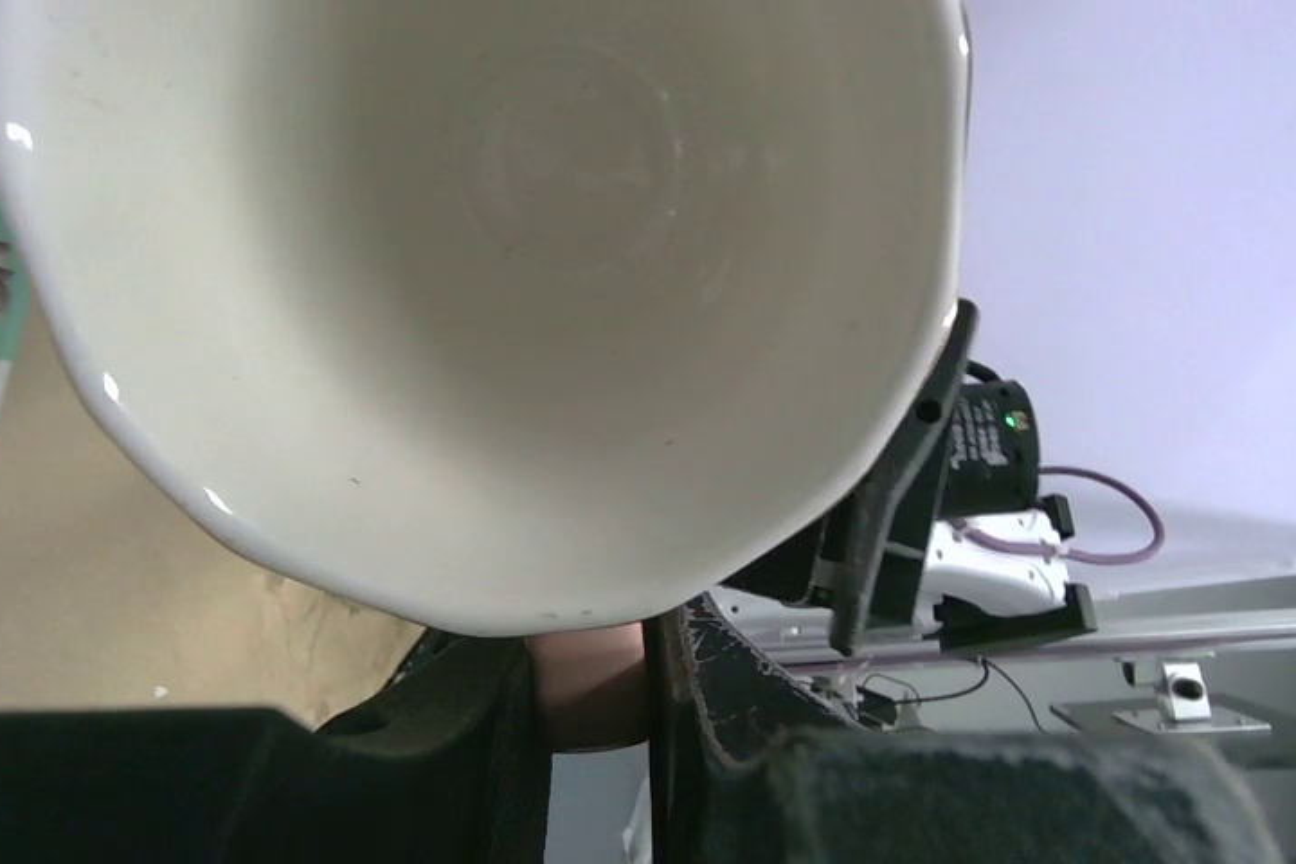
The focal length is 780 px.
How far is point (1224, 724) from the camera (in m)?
0.775
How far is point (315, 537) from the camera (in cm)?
8.2
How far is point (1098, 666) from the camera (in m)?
0.868
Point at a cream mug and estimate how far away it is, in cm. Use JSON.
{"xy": [494, 265], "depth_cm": 10.8}
